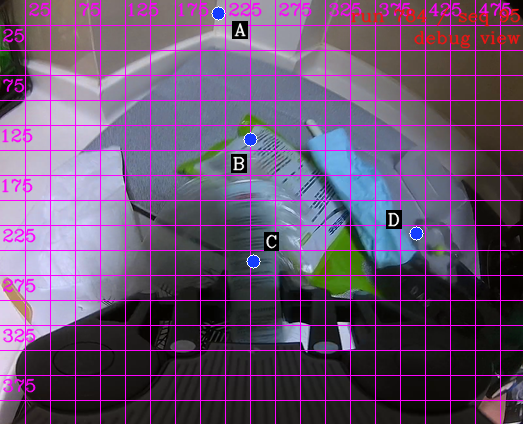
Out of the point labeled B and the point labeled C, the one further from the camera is the point labeled B.
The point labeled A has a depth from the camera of 28.8 cm.
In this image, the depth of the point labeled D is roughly 24.5 cm.
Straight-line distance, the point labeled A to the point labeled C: 39.3 cm.
